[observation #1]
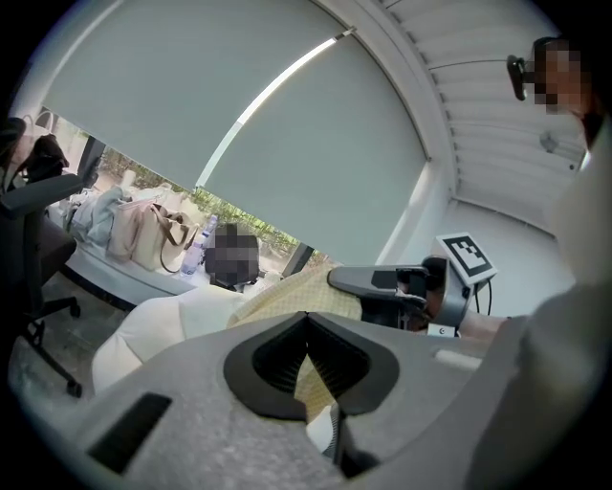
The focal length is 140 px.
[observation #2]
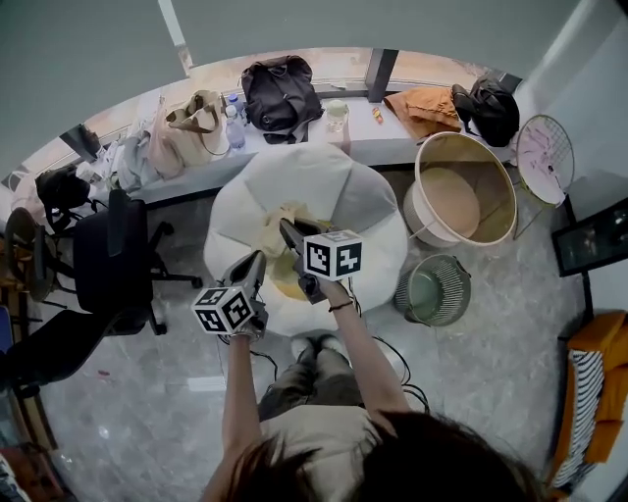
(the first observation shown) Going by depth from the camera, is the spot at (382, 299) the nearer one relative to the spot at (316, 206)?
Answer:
Yes.
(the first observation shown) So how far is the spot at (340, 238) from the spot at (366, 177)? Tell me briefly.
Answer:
Straight line: 555 mm.
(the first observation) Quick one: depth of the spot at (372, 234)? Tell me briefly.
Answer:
Roughly 1369 mm.
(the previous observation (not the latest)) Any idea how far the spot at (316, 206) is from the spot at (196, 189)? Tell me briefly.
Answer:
roughly 720 mm
